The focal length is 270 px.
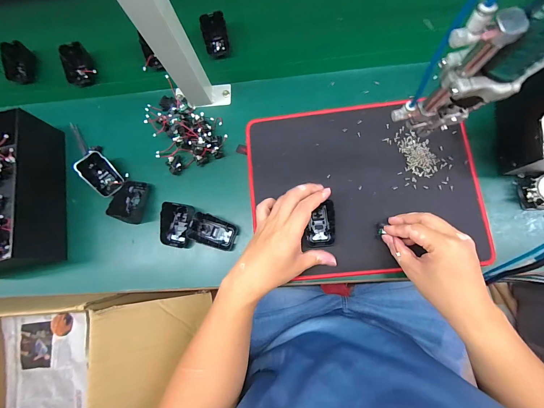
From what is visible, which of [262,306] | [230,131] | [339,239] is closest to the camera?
[339,239]

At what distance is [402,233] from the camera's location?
368 mm

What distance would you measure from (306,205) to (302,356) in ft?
0.721

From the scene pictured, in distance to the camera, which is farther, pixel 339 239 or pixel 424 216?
pixel 339 239

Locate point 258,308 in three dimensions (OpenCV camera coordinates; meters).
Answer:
(-0.027, 0.206, 0.540)

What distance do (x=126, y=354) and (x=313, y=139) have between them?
0.422m

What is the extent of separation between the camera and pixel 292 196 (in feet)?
1.247

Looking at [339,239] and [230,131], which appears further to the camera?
[230,131]

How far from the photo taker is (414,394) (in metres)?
0.287

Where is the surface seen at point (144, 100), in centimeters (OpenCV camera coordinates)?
(-23.1, -18.6, 49.5)

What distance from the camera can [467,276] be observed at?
1.019 ft

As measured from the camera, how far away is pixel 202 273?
0.446 m

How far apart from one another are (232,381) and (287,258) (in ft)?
0.568

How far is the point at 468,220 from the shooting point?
0.404 metres

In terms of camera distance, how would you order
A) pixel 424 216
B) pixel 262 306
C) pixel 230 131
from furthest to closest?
pixel 262 306 → pixel 230 131 → pixel 424 216

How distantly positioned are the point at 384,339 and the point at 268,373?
0.572 ft

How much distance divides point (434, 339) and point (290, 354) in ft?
0.870

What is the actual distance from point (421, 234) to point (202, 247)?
0.318m

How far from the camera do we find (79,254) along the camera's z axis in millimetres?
461

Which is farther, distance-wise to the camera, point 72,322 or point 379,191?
point 72,322

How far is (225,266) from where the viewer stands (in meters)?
0.444

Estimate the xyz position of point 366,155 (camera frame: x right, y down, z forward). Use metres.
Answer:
(0.152, -0.078, 0.439)

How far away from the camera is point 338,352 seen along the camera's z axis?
1.273ft
